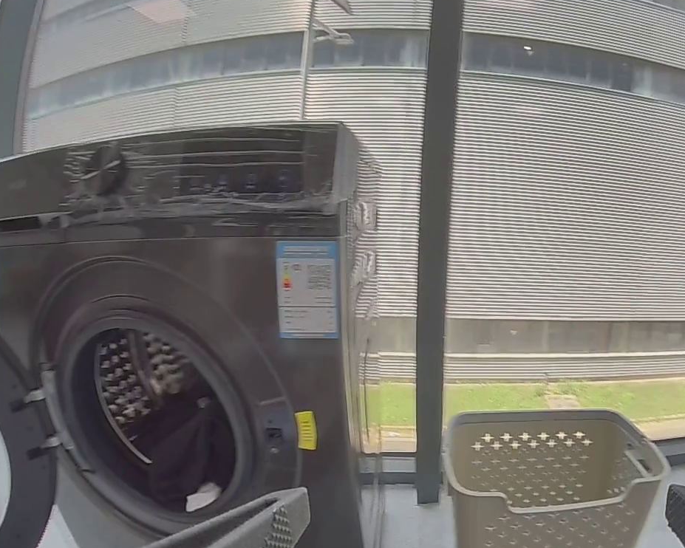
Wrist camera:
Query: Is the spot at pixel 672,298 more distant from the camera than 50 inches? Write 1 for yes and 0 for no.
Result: 0
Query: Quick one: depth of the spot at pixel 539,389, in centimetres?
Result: 89.8 centimetres.
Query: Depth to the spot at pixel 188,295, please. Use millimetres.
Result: 473 millimetres.
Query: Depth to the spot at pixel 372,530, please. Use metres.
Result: 0.580 metres.
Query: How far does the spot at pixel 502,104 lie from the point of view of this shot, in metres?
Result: 0.805 metres.
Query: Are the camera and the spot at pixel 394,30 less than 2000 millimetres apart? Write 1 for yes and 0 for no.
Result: 1
